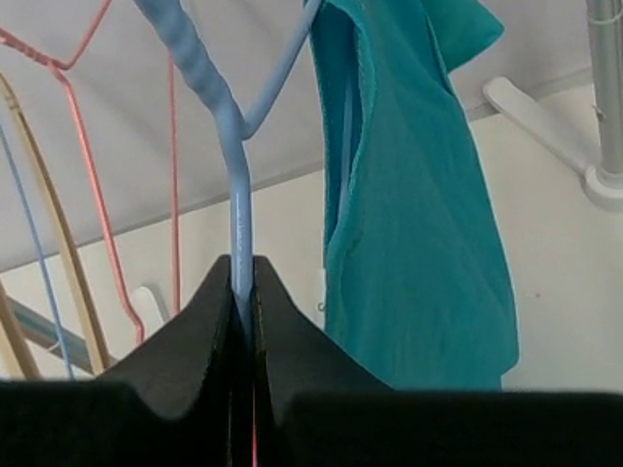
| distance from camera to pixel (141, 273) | 86.0 centimetres |
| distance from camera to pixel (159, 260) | 85.8 centimetres |
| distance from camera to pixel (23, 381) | 3.4 centimetres |
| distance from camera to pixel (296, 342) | 9.7 centimetres |
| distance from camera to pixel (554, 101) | 74.3 centimetres |
